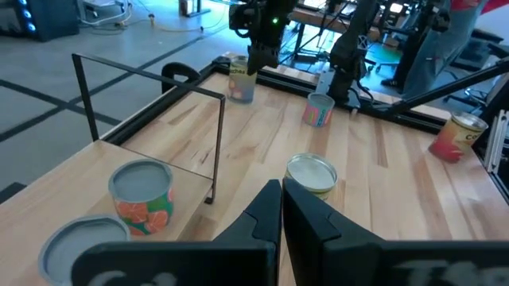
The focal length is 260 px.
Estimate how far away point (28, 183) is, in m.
1.338
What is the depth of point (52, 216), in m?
0.287
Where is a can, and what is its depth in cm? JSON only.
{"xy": [310, 170], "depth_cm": 34.7}
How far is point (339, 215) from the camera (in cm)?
7.2
